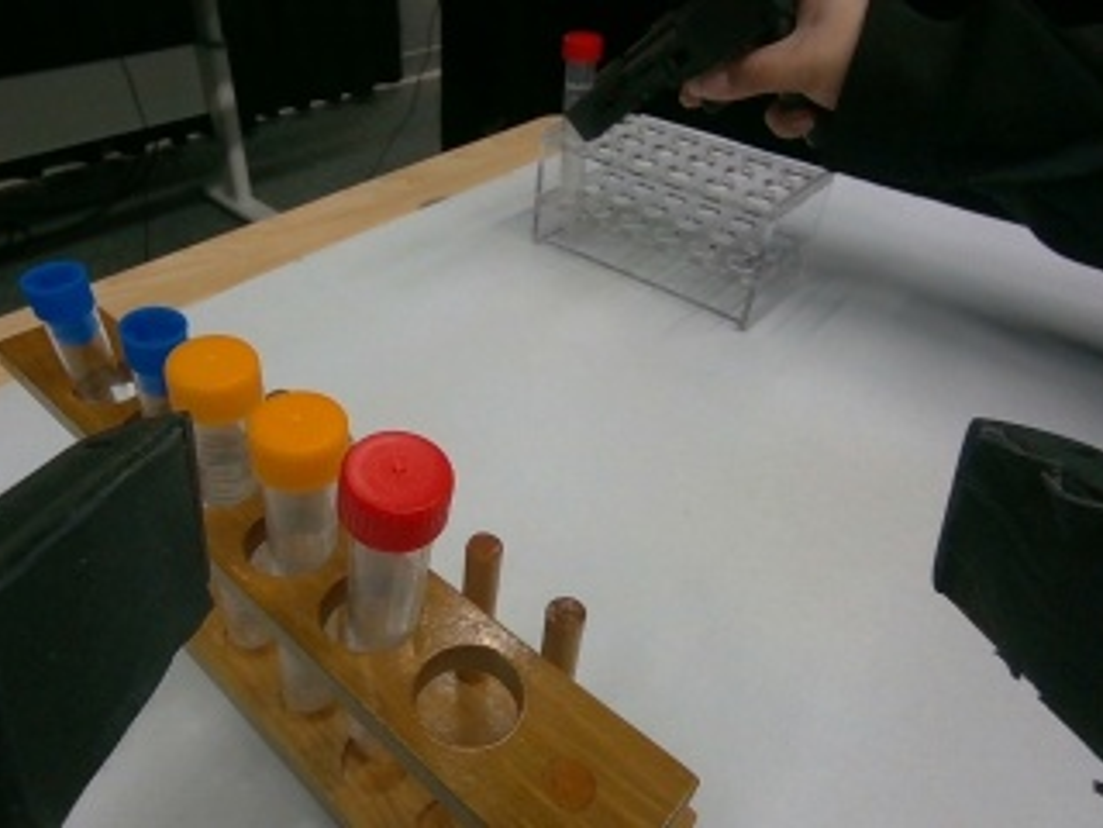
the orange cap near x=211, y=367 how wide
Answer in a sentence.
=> That'd be about 0.8 inches.
